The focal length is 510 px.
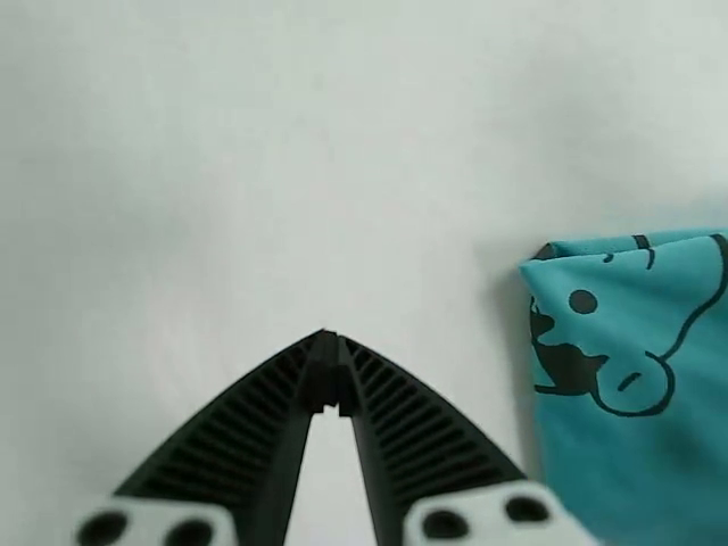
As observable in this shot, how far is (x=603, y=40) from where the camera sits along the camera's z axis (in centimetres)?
20.8

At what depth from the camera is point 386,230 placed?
0.730 ft

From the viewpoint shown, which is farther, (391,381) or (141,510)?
(391,381)

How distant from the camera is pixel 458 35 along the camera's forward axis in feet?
0.702

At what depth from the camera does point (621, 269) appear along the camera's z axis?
19.7cm

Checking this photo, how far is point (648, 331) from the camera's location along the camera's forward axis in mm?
201

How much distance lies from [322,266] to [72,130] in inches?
5.06

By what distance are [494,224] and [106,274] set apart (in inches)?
6.89

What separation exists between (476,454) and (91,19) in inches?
9.55

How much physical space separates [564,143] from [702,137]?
2.14 inches

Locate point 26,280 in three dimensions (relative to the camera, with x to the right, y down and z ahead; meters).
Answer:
(-0.157, 0.004, 0.240)

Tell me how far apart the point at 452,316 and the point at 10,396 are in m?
0.213

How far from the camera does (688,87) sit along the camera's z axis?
0.208 meters

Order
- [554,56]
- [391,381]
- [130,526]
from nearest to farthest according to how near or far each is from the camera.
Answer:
[130,526], [391,381], [554,56]

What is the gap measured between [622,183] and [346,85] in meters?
0.122

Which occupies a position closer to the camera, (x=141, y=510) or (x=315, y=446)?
(x=141, y=510)

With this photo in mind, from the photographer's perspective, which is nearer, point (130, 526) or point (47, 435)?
point (130, 526)

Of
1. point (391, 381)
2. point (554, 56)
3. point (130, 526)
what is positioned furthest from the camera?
point (554, 56)

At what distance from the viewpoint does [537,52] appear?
211 millimetres

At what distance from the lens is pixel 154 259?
0.765 feet

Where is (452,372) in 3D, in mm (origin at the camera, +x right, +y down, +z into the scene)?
(39, 44, 224)

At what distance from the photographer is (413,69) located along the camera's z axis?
217 mm

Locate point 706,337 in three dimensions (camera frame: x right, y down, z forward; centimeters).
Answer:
(13.2, 2.5, 19.7)
